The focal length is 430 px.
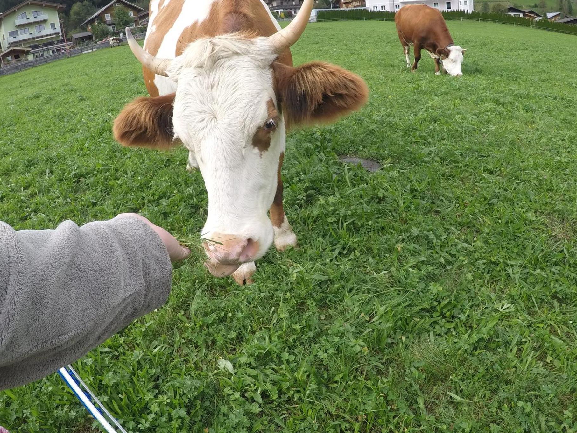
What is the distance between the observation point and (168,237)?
5.28 ft

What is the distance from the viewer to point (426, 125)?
618 centimetres

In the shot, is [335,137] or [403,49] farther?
[403,49]

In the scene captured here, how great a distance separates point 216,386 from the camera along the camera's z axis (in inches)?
101

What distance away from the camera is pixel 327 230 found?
3947 mm

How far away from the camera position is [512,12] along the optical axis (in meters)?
77.3

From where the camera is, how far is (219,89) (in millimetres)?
2726

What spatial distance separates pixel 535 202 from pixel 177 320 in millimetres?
3458

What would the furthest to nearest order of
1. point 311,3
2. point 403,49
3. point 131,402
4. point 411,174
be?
point 403,49
point 411,174
point 311,3
point 131,402

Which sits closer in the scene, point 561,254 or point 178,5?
point 561,254

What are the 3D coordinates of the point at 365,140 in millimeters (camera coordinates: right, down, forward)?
(1025, -1015, 5731)

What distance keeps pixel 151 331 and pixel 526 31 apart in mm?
40594

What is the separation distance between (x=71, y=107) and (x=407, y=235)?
9.81 metres

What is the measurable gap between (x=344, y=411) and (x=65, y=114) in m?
9.82

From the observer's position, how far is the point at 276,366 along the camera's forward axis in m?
2.63

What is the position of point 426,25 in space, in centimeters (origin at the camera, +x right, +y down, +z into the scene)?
(450, -619, 1385)

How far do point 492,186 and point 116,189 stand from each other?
416cm

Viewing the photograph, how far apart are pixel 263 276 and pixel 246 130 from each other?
4.17ft

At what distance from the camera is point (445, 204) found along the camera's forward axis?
4204 mm

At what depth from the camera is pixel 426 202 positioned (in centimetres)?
423

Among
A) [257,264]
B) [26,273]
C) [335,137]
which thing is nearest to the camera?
[26,273]

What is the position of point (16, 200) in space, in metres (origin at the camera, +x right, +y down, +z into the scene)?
(-3.22, -0.19, 5.13)

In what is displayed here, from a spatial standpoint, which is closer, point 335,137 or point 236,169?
point 236,169
